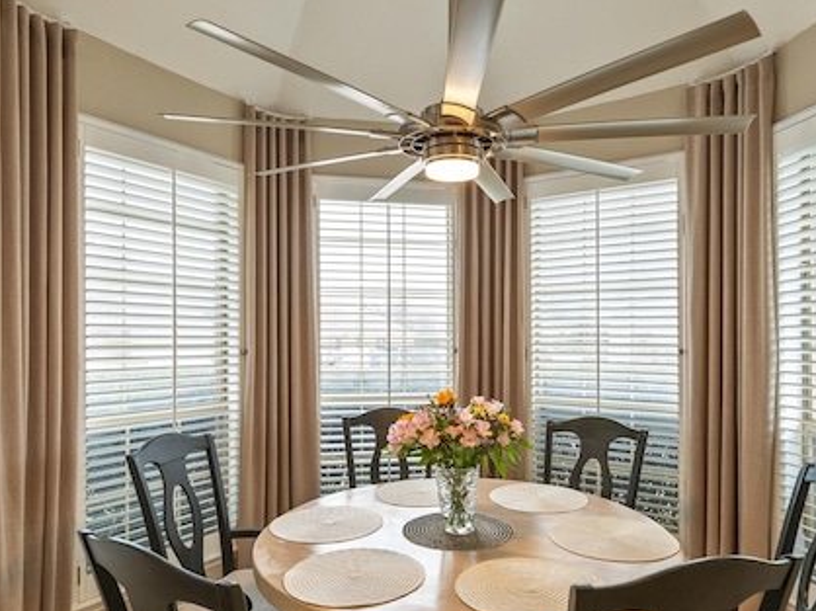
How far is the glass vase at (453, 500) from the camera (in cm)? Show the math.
Edges: (456, 467), (453, 535)
Physical size ≈ 23.0 cm
Size in the image = √((456 - 453)² + (535 - 467)²) = 68 px
Focal length ≈ 580 px
Depth = focal length × physical size / size in the image = 580 × 23.0 / 68 = 196.2 cm
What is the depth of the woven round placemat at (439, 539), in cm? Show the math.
Edges: (401, 530), (514, 533)
Physical size ≈ 37.7 cm
Size in the image = √((514 - 401)² + (533 - 530)²) = 113 px
Depth = focal length × physical size / size in the image = 580 × 37.7 / 113 = 193.5 cm
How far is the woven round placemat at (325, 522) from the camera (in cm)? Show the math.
Edges: (268, 525), (382, 525)
Physical size ≈ 40.0 cm
Size in the image = 382 - 268 = 114 px
Depth = focal length × physical size / size in the image = 580 × 40.0 / 114 = 203.5 cm
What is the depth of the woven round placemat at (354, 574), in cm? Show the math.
Edges: (282, 583), (426, 573)
Physical size ≈ 39.8 cm
Size in the image = √((426 - 282)² + (583 - 573)²) = 144 px
Depth = focal length × physical size / size in the image = 580 × 39.8 / 144 = 160.3 cm
